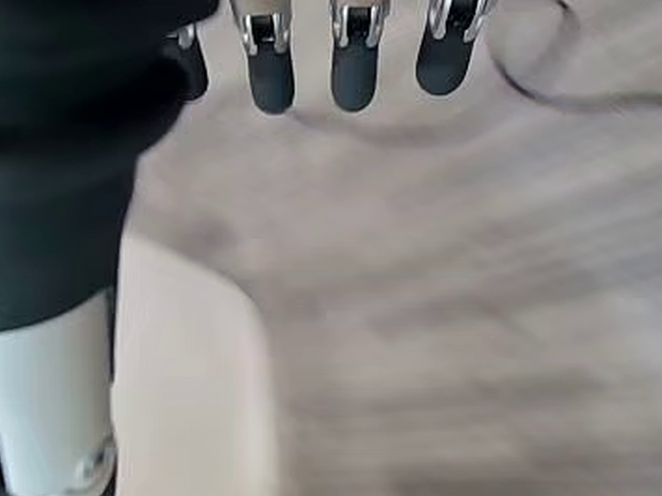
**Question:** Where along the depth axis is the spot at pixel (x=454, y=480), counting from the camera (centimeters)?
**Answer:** Around 72.7 cm.

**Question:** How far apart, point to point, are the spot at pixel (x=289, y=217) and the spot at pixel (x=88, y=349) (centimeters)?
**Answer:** approx 98.8 cm

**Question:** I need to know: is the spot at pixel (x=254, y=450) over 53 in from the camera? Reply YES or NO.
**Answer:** NO

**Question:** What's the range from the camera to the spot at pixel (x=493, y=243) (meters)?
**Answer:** Approximately 0.742 m.

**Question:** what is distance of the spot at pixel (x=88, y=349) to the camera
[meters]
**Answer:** Approximately 0.067 m.

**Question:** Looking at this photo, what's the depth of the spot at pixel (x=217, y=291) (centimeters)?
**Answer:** 99.6 cm or so.

